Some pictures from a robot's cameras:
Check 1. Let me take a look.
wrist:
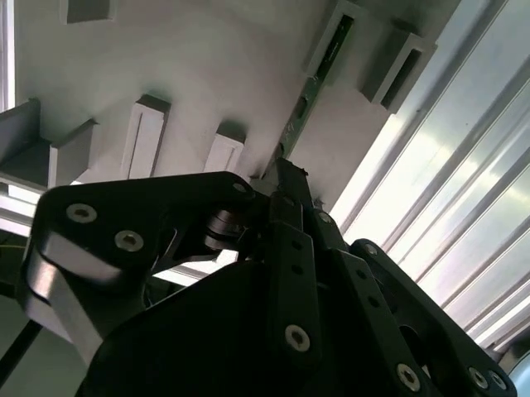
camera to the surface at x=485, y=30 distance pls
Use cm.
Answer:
Looks like 17.1 centimeters.
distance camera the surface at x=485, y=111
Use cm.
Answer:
The surface at x=485, y=111 sits about 19.3 centimeters away.
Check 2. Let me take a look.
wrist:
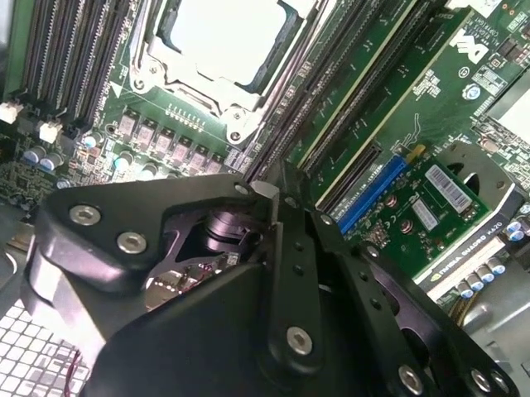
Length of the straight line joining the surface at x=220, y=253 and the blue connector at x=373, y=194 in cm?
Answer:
It's about 11.2 centimeters.
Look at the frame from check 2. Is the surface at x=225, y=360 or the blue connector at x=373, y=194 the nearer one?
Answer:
It's the surface at x=225, y=360.
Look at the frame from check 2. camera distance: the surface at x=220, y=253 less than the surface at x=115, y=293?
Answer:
No.
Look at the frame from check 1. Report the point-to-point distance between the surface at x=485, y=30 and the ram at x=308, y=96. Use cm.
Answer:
Roughly 9.9 centimeters in a straight line.
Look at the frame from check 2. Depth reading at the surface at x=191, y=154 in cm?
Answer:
Roughly 18.7 centimeters from the viewpoint.
